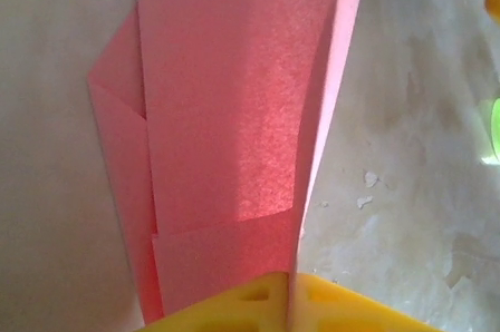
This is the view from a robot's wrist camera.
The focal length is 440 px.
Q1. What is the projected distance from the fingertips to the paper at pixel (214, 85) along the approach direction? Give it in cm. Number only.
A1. 5.0

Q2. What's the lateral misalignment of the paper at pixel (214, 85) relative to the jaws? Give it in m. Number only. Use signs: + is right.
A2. -0.021

